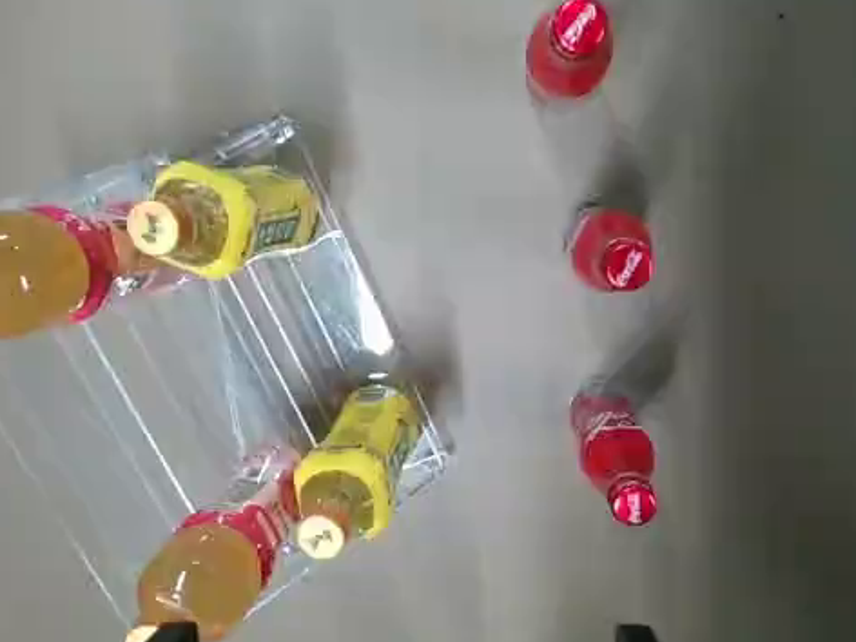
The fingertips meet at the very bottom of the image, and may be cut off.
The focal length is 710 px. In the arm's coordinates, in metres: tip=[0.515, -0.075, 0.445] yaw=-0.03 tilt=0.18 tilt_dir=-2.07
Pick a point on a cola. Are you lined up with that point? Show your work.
Cola: pixel (610, 251)
Going straight down, the gripper lands at: (491, 315)
Error right in the image ≈ 0.072 m
Error up in the image ≈ 0.065 m
Image right, in the arm's axes = (cos(yaw), sin(yaw)) = (cos(-0.03), sin(-0.03)) = (1.000, -0.030)
Image up, in the arm's axes = (-sin(yaw), cos(yaw)) = (0.030, 1.000)
Move = error right × image right + error up × image up = 0.072 × (1.000, -0.030) + 0.065 × (0.030, 1.000) = (0.074, 0.063) m
Target = tip + move = (0.515, -0.075) + (0.074, 0.063) = (0.589, -0.012) m
Distance to move = √(0.074² + 0.063²) = 0.097 m
Lined up (within 0.02 m)? 0.097 ≥ 0.02, so no
